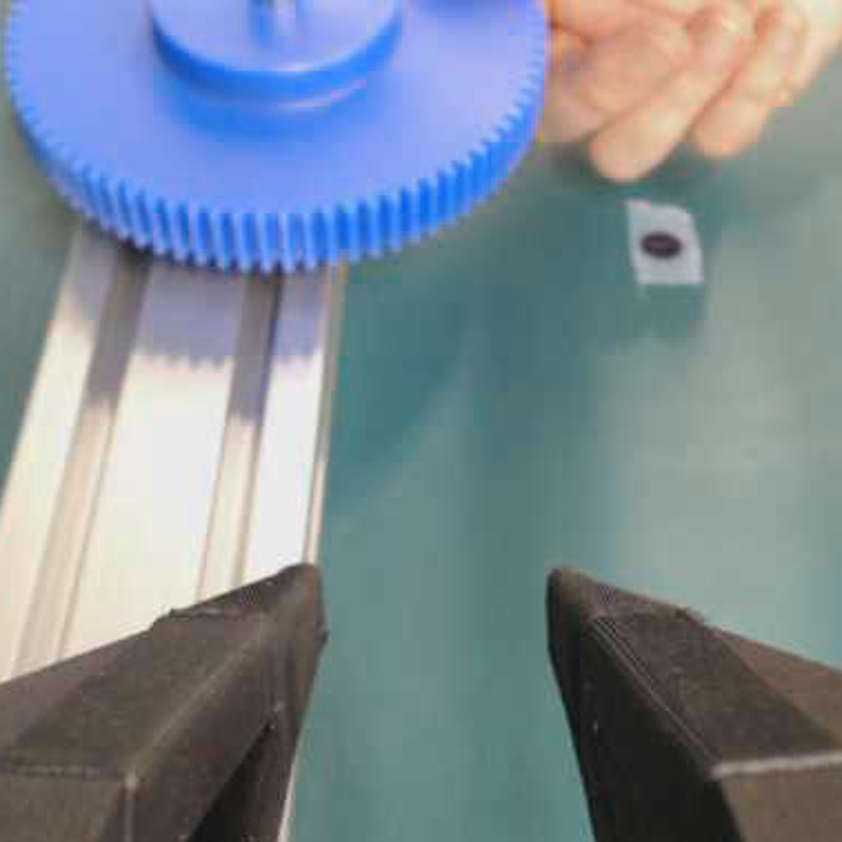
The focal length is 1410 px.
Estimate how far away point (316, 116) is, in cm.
30.2
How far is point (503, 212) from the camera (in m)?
0.388
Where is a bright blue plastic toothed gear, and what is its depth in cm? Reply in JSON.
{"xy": [238, 134], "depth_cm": 29.8}
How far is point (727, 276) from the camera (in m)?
0.376
